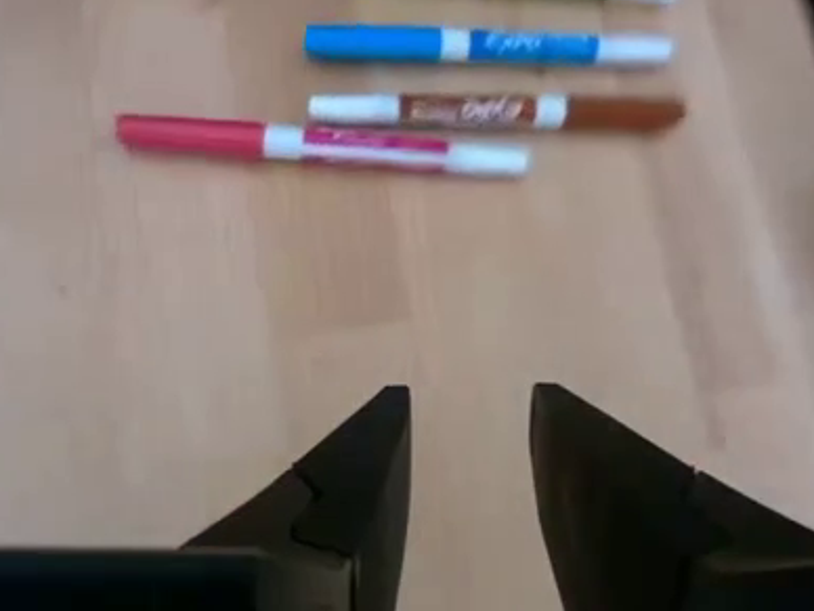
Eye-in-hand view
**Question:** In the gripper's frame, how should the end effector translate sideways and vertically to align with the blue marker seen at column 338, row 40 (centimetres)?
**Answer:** 3.6 centimetres left and 6.0 centimetres up.

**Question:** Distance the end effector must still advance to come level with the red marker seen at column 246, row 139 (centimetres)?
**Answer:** 13.3 centimetres.

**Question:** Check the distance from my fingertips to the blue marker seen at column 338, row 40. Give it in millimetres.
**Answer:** 169 millimetres.

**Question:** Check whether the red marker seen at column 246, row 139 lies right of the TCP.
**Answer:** No.

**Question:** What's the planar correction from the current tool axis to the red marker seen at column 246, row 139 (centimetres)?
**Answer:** 6.6 centimetres left and 2.9 centimetres up.

